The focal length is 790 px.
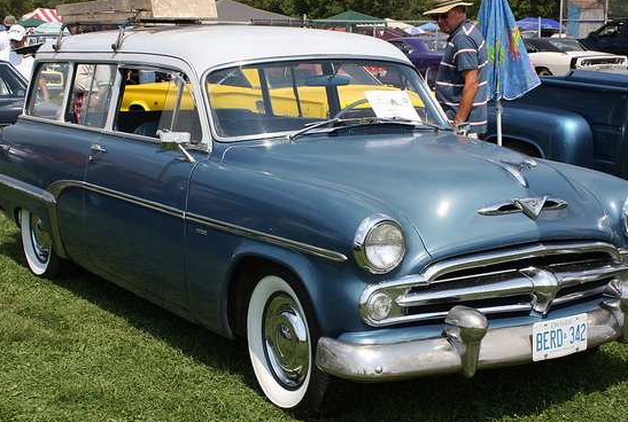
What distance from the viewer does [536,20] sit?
41.6 m

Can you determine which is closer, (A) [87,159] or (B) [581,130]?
(A) [87,159]

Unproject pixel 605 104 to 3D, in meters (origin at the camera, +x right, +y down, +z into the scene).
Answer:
(2.32, -0.84, 6.24)

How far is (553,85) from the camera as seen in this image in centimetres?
663

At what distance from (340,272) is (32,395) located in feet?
5.73

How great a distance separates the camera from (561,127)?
6.22 meters

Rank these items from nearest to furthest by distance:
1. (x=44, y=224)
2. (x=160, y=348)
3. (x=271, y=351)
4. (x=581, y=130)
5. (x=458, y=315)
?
(x=458, y=315) → (x=271, y=351) → (x=160, y=348) → (x=44, y=224) → (x=581, y=130)

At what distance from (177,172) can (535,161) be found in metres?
1.82

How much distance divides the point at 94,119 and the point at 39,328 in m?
1.31

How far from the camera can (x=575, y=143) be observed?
621cm

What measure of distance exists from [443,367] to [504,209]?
0.75 m

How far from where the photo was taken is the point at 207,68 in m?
4.17

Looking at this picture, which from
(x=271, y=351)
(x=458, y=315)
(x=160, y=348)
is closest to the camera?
(x=458, y=315)

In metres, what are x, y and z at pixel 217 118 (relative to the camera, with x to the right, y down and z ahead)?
(-0.49, -0.47, 4.05)

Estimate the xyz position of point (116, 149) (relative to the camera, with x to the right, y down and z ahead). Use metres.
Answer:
(-1.13, -0.35, 4.52)

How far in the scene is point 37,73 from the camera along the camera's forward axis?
5772 millimetres

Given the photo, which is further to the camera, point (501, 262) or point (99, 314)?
point (99, 314)

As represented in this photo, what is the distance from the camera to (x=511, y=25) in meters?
6.64

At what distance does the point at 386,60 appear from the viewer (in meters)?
4.79

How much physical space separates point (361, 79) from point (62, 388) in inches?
91.3

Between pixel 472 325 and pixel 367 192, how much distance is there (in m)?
0.74

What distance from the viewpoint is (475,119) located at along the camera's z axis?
19.8 ft

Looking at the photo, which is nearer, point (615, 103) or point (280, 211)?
point (280, 211)
